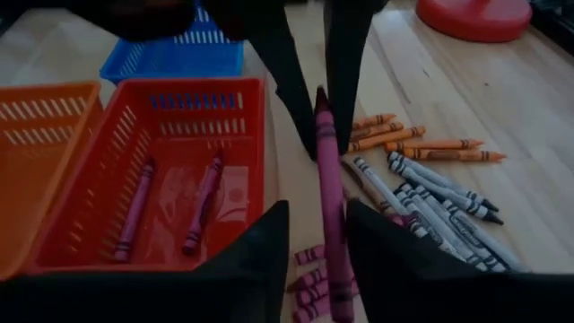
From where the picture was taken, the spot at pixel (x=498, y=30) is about 0.371 meters away.
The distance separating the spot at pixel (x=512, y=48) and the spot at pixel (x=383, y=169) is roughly 0.286 meters.
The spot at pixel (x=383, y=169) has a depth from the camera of 0.248 meters.
